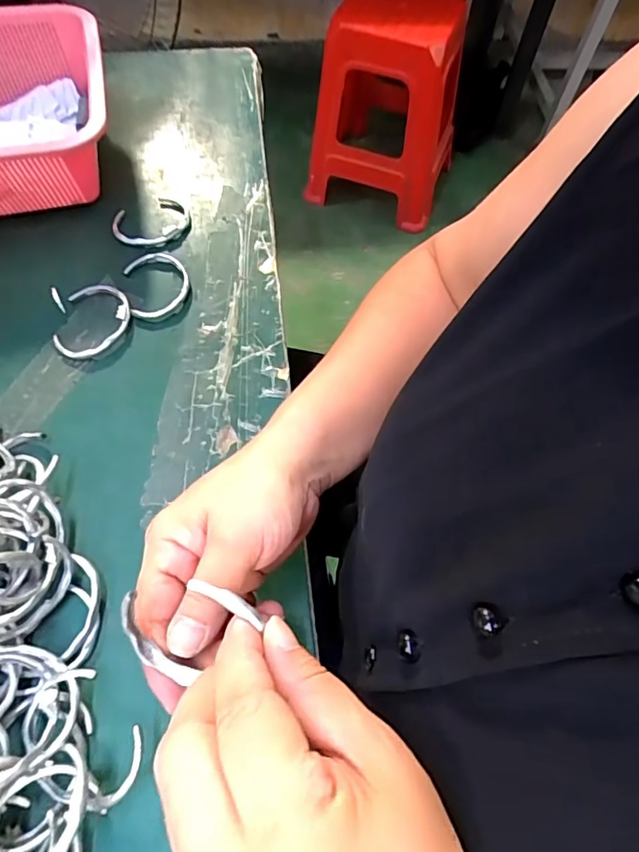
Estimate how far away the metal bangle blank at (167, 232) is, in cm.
45.8
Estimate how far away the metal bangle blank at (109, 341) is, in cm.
40.3
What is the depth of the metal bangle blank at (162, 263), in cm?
42.5
